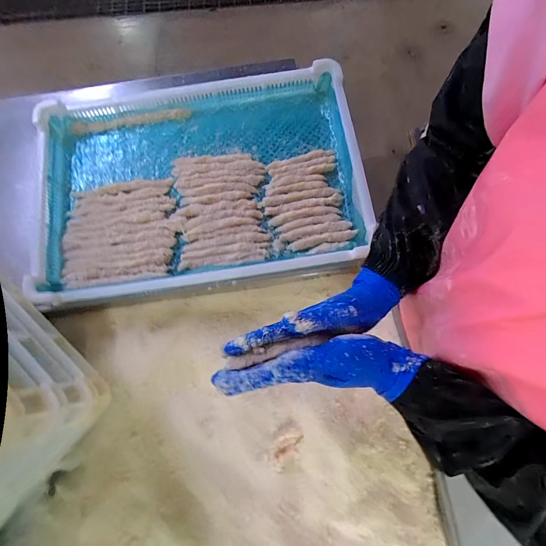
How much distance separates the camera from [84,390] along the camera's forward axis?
0.422 meters

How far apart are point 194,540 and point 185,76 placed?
3.116 ft

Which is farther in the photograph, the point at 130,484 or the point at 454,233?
the point at 130,484

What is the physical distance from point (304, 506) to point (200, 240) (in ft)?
1.506

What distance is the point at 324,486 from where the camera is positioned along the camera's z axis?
1.475 feet

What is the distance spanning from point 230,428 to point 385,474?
0.253m

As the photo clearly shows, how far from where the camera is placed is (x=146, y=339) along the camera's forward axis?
552 millimetres

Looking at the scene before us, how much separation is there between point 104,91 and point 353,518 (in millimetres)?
1045

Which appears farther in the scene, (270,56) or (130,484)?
(270,56)

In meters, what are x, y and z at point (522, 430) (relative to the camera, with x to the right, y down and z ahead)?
(0.202, 0.127, 0.239)

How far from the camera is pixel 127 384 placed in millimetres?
538

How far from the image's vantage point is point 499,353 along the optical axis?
0.220 meters

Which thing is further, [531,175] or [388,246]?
[388,246]

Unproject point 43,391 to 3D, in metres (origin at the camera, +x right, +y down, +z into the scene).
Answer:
(-0.279, 0.144, 0.361)

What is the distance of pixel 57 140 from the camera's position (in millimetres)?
590

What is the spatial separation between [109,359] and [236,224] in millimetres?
339

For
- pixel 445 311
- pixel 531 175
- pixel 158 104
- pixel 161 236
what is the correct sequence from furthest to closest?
1. pixel 158 104
2. pixel 161 236
3. pixel 445 311
4. pixel 531 175

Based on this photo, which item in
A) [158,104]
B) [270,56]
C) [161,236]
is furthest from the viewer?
[270,56]

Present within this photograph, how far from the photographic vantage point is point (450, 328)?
0.890 ft

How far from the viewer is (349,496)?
17.61 inches

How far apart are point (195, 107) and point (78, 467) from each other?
0.710m

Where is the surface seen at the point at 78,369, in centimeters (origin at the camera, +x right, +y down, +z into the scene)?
(-28.7, 14.2, 43.7)

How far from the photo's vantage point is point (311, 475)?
0.459 m
